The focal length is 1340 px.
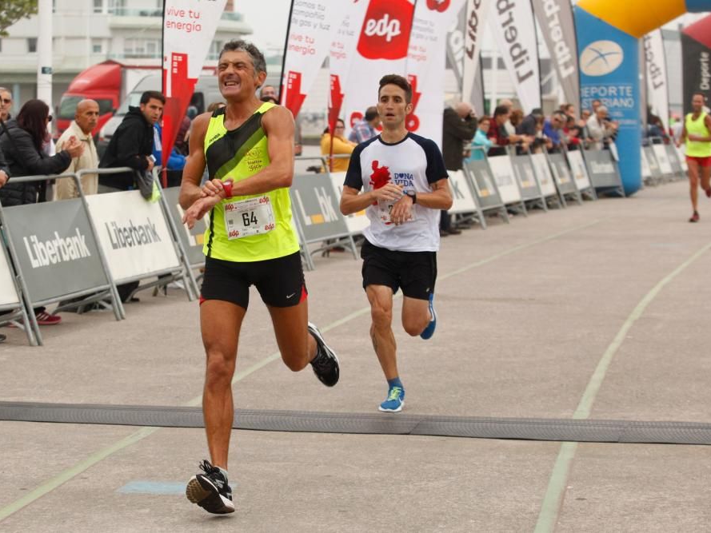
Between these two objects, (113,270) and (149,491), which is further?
(113,270)

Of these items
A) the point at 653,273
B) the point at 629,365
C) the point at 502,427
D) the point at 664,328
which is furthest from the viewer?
the point at 653,273

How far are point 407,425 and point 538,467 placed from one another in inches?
42.6

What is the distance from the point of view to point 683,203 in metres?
26.6

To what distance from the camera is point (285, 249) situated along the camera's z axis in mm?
5774

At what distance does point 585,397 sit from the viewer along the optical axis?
301 inches

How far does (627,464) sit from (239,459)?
177cm

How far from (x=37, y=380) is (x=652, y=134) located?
109 feet

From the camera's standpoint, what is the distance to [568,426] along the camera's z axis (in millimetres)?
6874

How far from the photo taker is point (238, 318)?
18.4 ft

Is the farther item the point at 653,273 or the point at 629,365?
the point at 653,273

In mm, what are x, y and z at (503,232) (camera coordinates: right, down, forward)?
(2172, -505, 19678)

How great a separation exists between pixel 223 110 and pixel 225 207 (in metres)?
0.51

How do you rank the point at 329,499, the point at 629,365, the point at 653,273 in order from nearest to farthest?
the point at 329,499 < the point at 629,365 < the point at 653,273

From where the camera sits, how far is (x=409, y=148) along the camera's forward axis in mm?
7395

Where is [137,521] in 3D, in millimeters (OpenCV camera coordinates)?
(-835, 979, 5159)

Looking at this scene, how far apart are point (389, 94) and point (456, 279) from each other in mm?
6775

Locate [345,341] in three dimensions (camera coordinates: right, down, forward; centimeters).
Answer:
(-8, 55, 984)

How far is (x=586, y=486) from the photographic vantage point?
568 centimetres

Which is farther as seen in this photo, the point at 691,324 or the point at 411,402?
the point at 691,324

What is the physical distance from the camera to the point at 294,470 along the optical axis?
5.99m

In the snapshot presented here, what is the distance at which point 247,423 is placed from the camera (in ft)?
23.0

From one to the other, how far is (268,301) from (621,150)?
78.8 feet
